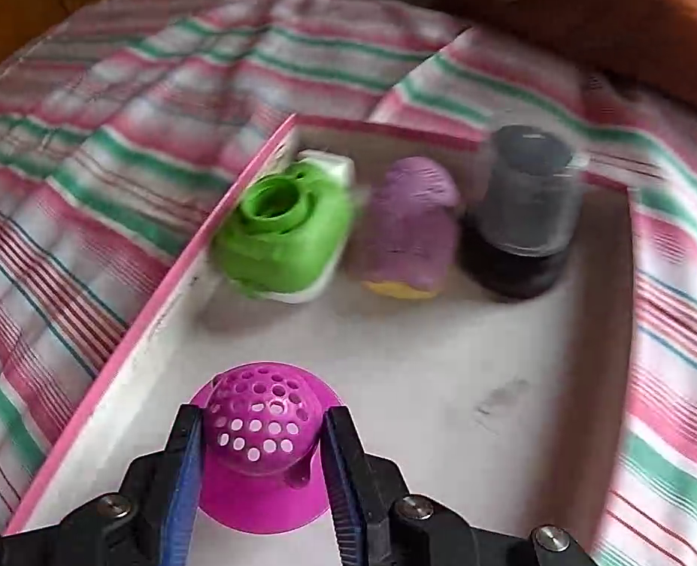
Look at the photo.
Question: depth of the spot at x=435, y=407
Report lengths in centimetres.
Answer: about 17.4 centimetres

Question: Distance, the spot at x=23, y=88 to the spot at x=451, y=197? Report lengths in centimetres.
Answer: about 58.0 centimetres

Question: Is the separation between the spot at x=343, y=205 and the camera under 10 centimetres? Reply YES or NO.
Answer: NO

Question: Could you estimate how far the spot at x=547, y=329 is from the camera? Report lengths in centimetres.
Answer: about 18.6 centimetres

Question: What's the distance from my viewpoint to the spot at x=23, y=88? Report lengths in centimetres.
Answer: about 46.3 centimetres

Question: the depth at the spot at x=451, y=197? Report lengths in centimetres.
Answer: about 20.5 centimetres

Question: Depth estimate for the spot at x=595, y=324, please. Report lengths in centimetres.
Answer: about 18.2 centimetres

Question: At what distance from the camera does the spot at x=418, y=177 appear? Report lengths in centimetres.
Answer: about 20.7 centimetres

